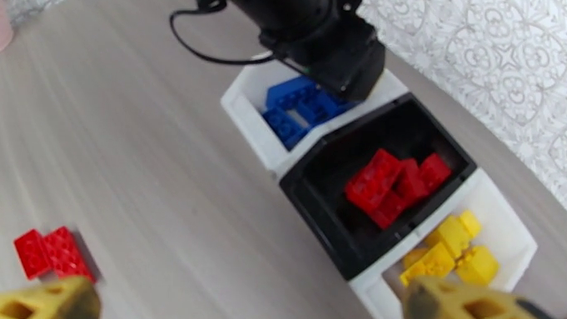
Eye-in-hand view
Quick check: is the yellow lego at pixel x=479, y=266 to the left of the end effector?
no
Robot gripper question: is the black bin at pixel x=402, y=127 more than 10 centimetres from the fingertips in a straight line?
yes
With the yellow lego at pixel x=479, y=266 as the fixed target, is the black bin at pixel x=402, y=127 moved down or up in the image?
down
